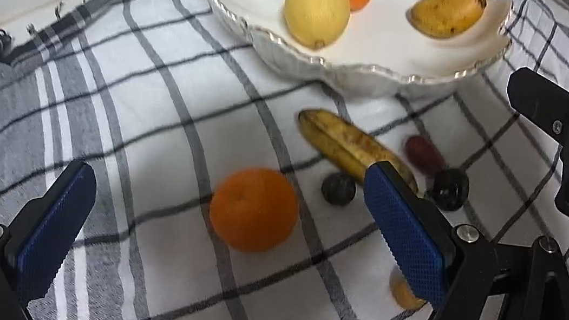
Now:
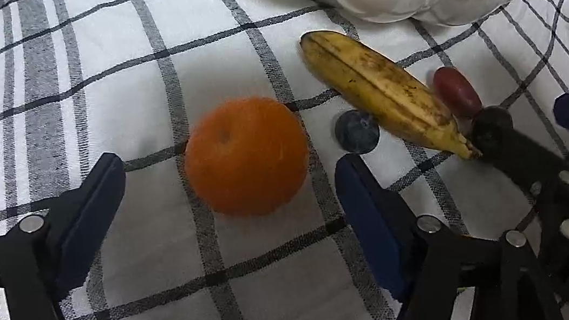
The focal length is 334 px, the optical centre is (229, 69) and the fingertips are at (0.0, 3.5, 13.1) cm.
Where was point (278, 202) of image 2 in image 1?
[276, 241]
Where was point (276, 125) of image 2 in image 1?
[275, 190]
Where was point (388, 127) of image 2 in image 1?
[362, 186]
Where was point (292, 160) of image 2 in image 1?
[286, 210]
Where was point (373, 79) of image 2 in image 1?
[352, 150]
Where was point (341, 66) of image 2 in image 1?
[327, 139]
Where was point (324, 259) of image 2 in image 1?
[309, 282]
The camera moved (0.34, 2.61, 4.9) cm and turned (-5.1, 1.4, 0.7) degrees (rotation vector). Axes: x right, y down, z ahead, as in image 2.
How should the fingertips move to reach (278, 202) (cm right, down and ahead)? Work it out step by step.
In image 1: (276, 241)
Lens distortion: too large to triangulate
Depth by eye ≈ 11.2 cm
Right of the camera ≈ 1.7 cm
Down from the camera ≈ 4.7 cm
Offset = (right, down, depth) − fingertips = (1.7, 4.7, 11.2) − (0.0, 3.5, 13.1) = (1.7, 1.2, -1.9) cm
Between the fingers? yes
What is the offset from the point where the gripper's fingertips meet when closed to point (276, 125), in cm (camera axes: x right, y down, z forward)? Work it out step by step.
In image 1: (275, 190)
Lens distortion: too large to triangulate
Depth by eye ≈ 11.6 cm
Right of the camera = (x − centre x) × depth ÷ focal length = (276 − 229) × 11.6 ÷ 334 = 1.6 cm
Down from the camera = (y − centre y) × depth ÷ focal length = (125 − 69) × 11.6 ÷ 334 = 1.9 cm
Offset = (right, down, depth) − fingertips = (1.6, 1.9, 11.6) − (0.0, 3.5, 13.1) = (1.6, -1.6, -1.5) cm
Between the fingers? no
